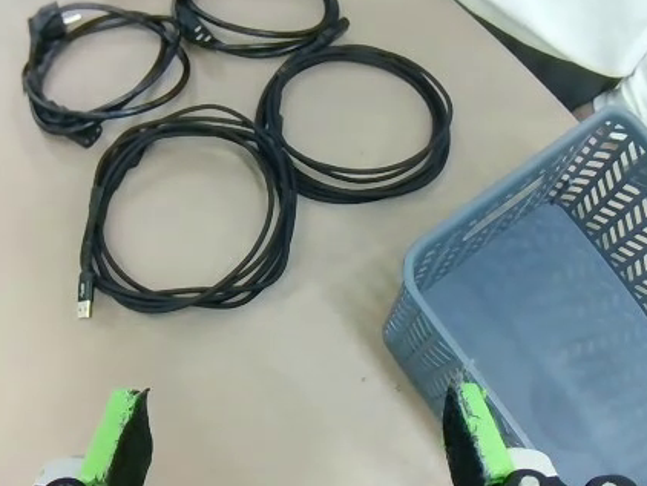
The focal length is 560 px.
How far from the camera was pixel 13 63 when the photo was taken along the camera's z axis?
1.541ft

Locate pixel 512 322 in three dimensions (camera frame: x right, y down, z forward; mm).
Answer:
(147, 62, 412)

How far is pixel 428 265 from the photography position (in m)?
0.34

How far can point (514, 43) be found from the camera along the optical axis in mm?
557

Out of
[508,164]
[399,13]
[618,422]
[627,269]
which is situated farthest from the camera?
[399,13]

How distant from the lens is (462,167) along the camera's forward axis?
0.46 meters

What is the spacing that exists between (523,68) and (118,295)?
43.4 centimetres

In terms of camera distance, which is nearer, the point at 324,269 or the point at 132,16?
the point at 324,269

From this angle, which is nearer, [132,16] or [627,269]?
[627,269]

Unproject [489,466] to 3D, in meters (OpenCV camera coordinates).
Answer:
(0.033, 0.044, 0.100)

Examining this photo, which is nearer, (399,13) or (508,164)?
(508,164)

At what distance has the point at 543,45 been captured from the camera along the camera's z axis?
1.746 ft

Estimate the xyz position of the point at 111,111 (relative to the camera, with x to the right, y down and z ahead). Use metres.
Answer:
(-0.180, -0.113, 0.440)

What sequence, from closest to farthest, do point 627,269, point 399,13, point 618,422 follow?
point 618,422 < point 627,269 < point 399,13

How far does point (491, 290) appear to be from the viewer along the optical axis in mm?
420

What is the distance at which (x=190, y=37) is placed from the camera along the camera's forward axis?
474 mm

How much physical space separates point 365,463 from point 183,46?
0.40 metres

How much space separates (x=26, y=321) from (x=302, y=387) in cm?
21.7

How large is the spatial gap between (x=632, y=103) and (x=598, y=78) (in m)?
0.05

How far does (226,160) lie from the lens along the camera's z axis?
0.45m

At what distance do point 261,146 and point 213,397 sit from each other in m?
0.20

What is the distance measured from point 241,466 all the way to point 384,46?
0.39 metres

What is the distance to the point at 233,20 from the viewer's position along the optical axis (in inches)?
19.91
